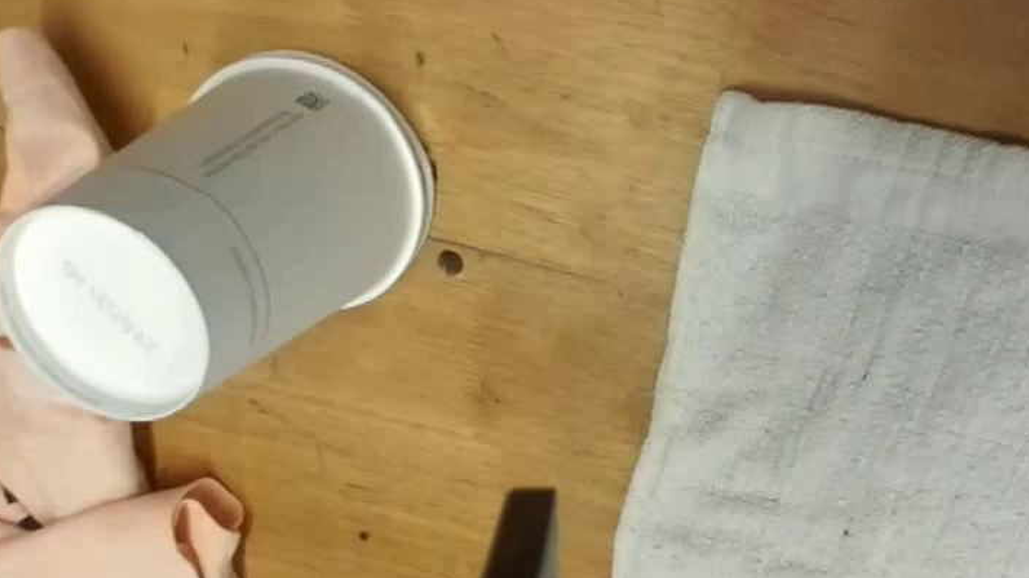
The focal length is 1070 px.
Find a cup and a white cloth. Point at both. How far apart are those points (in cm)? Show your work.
Cup: pixel (243, 224), depth ≈ 29.4 cm
White cloth: pixel (1006, 336), depth ≈ 35.1 cm
Gap across the image ≈ 23.1 cm
Depth gap = 35.1 - 29.4 = 5.7 cm
Total distance = √(gap across the image² + depth gap²) = √(23.1² + 5.7²) = 23.8 cm
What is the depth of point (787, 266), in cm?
35.7
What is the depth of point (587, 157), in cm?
35.9
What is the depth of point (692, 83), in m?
0.339
